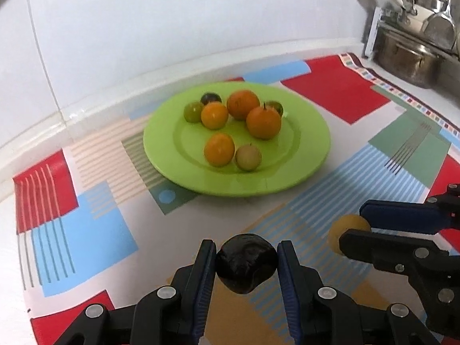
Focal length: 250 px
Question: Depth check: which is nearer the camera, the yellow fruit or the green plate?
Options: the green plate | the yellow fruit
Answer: the yellow fruit

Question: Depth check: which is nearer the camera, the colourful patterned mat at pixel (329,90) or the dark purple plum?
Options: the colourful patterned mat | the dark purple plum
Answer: the dark purple plum

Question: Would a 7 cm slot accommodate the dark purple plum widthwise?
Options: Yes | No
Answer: Yes

